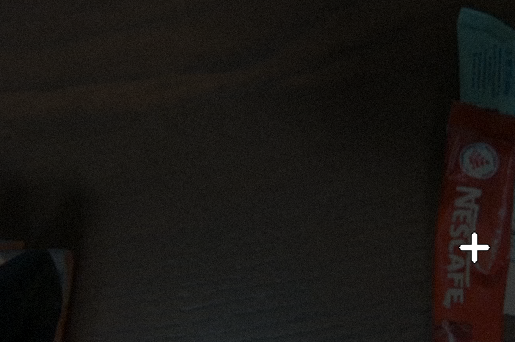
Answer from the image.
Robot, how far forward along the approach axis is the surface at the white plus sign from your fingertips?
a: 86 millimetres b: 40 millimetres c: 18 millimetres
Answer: a
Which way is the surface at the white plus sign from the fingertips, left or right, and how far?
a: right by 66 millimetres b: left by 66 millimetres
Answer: a
